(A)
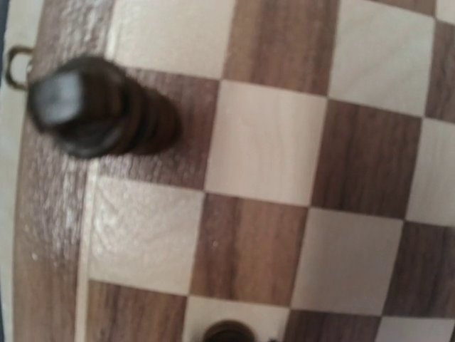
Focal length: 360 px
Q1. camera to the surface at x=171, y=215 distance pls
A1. 0.099 m

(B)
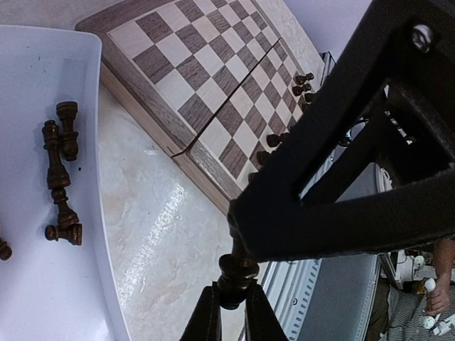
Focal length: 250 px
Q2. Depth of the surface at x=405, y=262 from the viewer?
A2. 0.763 m

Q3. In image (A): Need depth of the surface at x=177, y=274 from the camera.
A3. 0.101 m

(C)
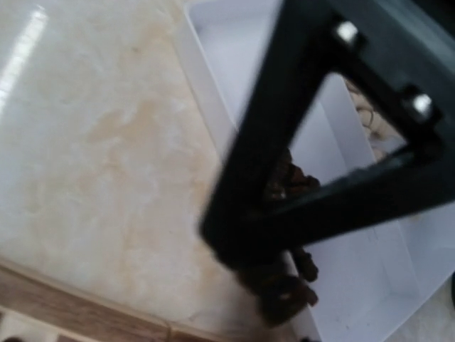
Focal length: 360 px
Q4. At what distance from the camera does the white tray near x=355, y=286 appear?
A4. 0.273 m

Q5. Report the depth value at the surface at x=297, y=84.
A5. 0.083 m

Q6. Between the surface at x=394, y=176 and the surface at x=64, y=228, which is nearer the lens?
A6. the surface at x=394, y=176

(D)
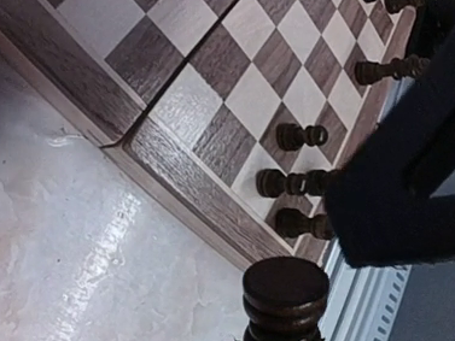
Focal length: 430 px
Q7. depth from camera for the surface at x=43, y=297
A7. 0.176 m

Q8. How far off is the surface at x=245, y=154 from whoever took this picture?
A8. 0.219 m

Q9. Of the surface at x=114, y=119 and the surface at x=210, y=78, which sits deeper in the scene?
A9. the surface at x=210, y=78

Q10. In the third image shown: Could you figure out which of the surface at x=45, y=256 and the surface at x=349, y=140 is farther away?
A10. the surface at x=349, y=140

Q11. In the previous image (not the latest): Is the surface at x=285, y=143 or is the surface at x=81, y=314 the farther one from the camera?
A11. the surface at x=81, y=314

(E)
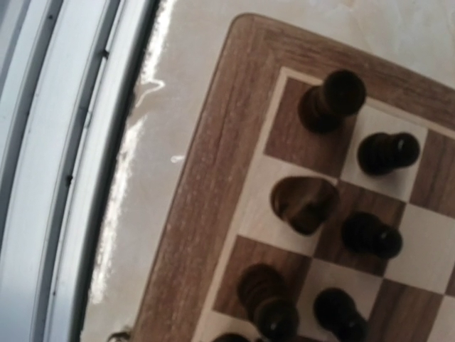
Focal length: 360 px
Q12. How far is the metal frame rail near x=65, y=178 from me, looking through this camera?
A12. 0.156 m

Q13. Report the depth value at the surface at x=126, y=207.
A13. 0.155 m

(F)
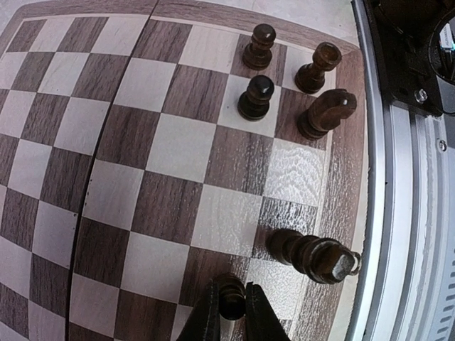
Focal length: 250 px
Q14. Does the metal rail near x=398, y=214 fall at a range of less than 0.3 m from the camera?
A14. yes

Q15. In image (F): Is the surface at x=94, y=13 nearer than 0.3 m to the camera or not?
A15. yes

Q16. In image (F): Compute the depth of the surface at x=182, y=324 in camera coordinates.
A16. 0.108 m

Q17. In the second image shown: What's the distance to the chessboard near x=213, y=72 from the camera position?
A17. 0.245 m

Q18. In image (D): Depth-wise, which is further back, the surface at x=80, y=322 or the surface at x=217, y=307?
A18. the surface at x=217, y=307

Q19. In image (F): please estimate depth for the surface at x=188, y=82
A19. 0.128 m

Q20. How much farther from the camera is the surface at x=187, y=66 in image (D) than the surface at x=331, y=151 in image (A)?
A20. 0.098 m

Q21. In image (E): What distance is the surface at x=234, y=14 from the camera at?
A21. 0.158 m

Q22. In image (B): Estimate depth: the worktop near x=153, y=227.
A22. 0.205 m

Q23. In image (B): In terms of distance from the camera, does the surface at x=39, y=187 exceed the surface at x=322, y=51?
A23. no

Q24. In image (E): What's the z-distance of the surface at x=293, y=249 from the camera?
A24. 0.131 m

